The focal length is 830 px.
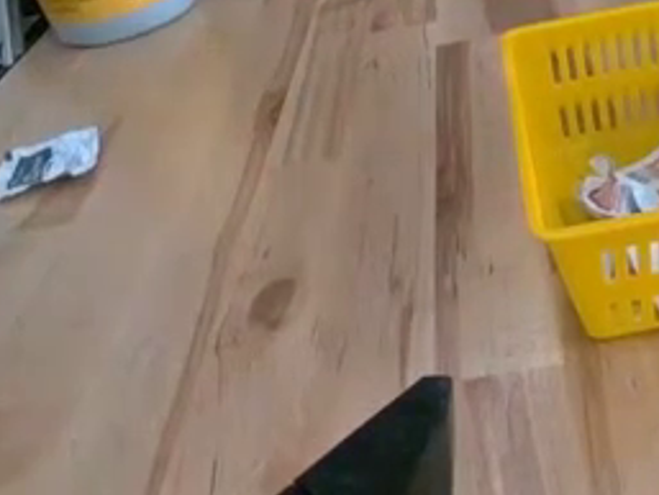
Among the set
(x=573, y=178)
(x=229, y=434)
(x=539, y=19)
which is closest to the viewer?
(x=229, y=434)

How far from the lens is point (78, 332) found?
36.2 cm

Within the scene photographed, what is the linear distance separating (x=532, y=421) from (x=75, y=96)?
420mm

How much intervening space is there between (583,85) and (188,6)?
0.39m

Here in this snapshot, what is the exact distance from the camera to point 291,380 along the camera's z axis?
11.81 inches

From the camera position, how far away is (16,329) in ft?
1.24

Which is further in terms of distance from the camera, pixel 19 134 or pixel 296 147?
pixel 19 134

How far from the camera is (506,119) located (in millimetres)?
403

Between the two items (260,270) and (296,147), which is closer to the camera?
(260,270)

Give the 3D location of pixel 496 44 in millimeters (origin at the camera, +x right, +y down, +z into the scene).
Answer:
(97, -117, 476)

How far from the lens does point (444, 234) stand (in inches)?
13.46

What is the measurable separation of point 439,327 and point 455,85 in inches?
7.50

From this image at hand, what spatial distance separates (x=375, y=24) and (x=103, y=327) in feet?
0.94

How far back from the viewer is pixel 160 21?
0.65m

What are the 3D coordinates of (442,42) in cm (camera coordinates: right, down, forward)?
(6.9, -12.2, 49.9)

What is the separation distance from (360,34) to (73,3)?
21.6 cm

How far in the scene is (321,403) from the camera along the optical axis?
0.28 metres

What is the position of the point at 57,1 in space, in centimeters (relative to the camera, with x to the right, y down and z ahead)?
(-18.5, -17.2, 63.4)

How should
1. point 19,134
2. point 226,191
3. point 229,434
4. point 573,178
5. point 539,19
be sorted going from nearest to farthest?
1. point 229,434
2. point 573,178
3. point 226,191
4. point 539,19
5. point 19,134

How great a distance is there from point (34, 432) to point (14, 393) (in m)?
0.03

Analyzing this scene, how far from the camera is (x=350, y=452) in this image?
83mm

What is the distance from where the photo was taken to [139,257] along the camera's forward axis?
1.296 ft
